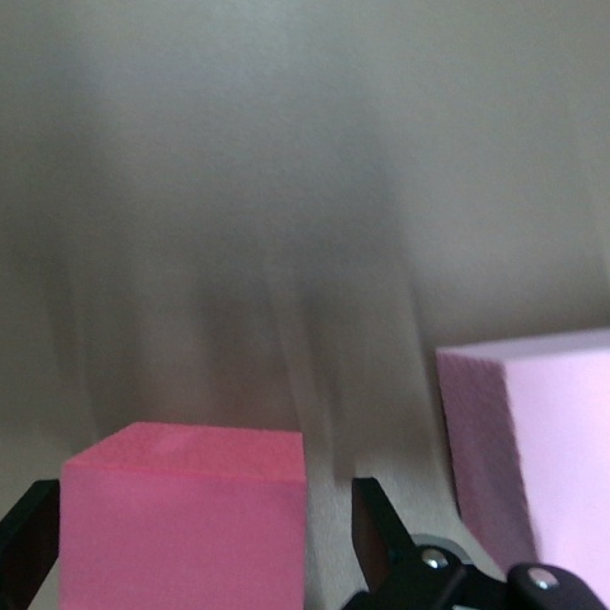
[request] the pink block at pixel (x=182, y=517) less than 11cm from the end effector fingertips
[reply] yes
